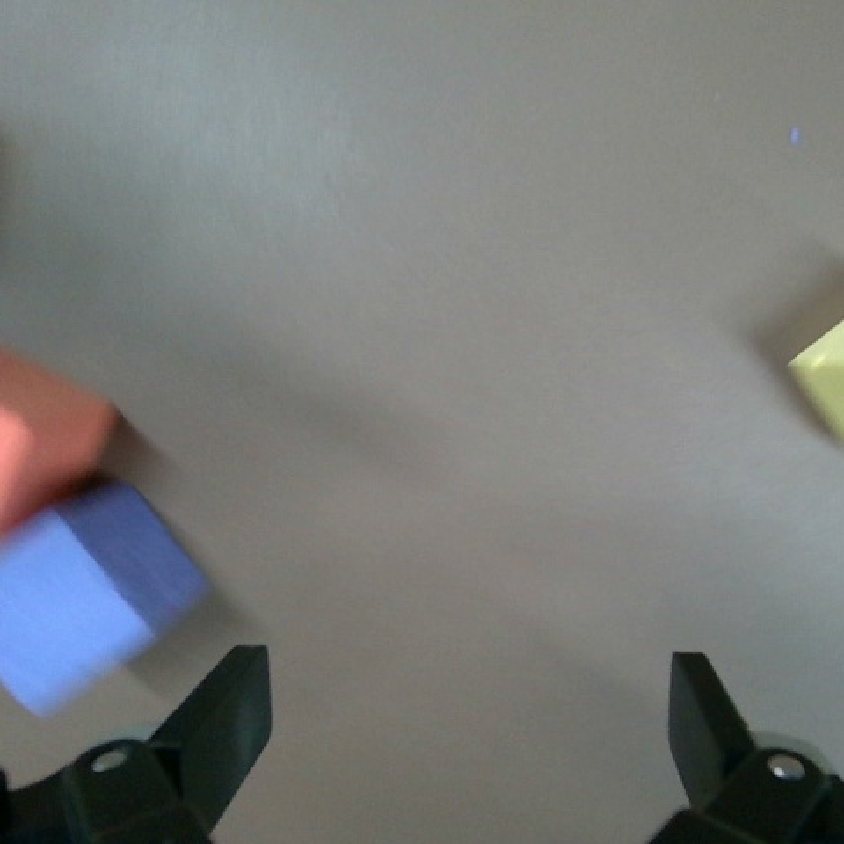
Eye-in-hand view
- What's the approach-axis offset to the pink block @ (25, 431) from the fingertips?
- 3.7 in
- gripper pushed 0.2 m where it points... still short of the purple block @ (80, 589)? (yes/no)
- no
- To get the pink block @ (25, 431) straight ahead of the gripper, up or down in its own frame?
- up
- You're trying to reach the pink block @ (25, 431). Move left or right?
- left
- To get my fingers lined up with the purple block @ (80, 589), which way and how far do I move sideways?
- left: 6.2 in
